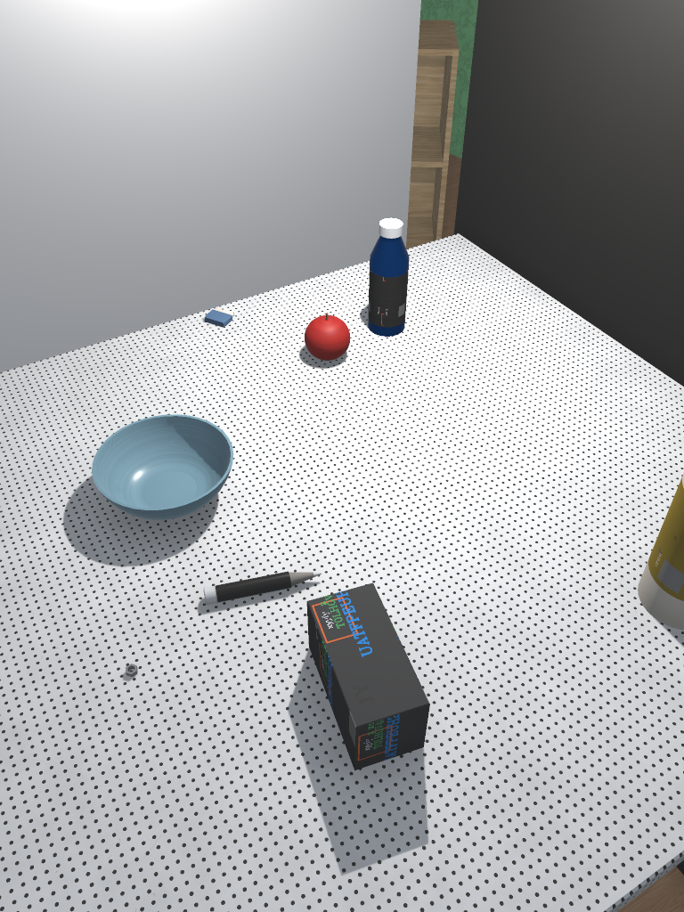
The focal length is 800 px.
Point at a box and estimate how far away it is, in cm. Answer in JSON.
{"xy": [367, 676], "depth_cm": 63.6}
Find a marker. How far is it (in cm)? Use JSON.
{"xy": [255, 586], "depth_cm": 77.1}
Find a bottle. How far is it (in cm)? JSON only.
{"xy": [388, 280], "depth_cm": 104.5}
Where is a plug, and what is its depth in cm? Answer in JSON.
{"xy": [219, 317], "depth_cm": 112.3}
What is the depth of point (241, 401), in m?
1.001
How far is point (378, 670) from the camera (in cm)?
64.0
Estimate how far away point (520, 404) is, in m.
0.996
